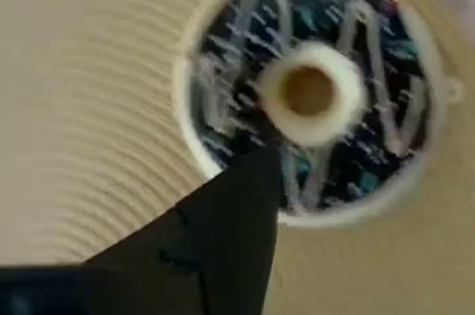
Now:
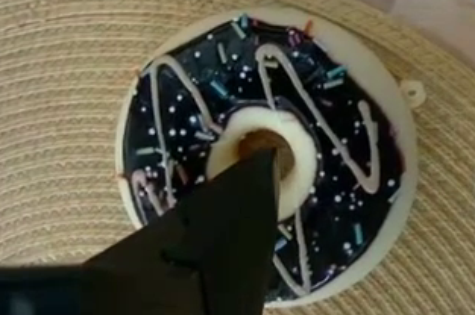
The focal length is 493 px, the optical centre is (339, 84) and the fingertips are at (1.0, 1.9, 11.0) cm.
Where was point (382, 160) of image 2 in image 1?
[416, 132]
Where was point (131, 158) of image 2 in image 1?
[202, 40]
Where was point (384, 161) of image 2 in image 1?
[416, 133]
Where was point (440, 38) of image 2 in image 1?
out of view
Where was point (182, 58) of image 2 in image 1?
out of view
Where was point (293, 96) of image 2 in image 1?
[363, 50]
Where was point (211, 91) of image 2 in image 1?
[300, 18]
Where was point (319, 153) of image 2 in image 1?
[368, 106]
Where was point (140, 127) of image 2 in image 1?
[224, 22]
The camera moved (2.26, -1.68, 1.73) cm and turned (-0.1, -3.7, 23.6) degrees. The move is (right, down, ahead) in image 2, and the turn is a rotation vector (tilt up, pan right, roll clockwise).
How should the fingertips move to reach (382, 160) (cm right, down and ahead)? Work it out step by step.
Match in image 1: (416, 132)
Lens distortion: small
Without the rotation = (416, 132) rotated by (0.1, 3.7, -23.6) degrees = (461, 90)
Parallax in x = 461 − 382 = 79 px
Pixels from centre = 461 − 339 = 122 px
Depth = (focal length × move right − pixels from centre × move ahead) ÷ parallax = (493 × 2.26 − 122 × 1.73) ÷ 79 = (1114.18 − 211.06) ÷ 79 = 903.12 ÷ 79 = 11.4 cm
Right of the camera = (x − centre x) × depth ÷ focal length = (382 − 339) × 11.4 ÷ 493 = 1.0 cm
Down from the camera = (y − centre y) × depth ÷ focal length = (160 − 84) × 11.4 ÷ 493 = 1.8 cm
Offset = (right, down, depth) − fingertips = (1.0, 1.8, 11.4) − (1.0, 1.9, 11.0) = (0.0, -0.1, 0.4) cm
Would closing now pinch that exact spot? yes
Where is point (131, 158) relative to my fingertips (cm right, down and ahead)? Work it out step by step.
Match in image 1: (202, 40)
Lens distortion: small
Without the rotation = (202, 40) rotated by (0.1, 3.7, -23.6) degrees = (229, 91)
Parallax in x = 229 − 131 = 98 px
Pixels from centre = 229 − 339 = -110 px
Depth = (focal length × move right − pixels from centre × move ahead) ÷ parallax = (493 × 2.26 − (-110) × 1.73) ÷ 98 = (1114.18 − (-190.3)) ÷ 98 = 1304.48 ÷ 98 = 13.3 cm
Right of the camera = (x − centre x) × depth ÷ focal length = (131 − 339) × 13.3 ÷ 493 = -5.6 cm
Down from the camera = (y − centre y) × depth ÷ focal length = (158 − 84) × 13.3 ÷ 493 = 2.0 cm
Offset = (right, down, depth) − fingertips = (-5.6, 2.0, 13.3) − (1.0, 1.9, 11.0) = (-6.6, 0.1, 2.3) cm
Would closing now pinch that exact spot? no
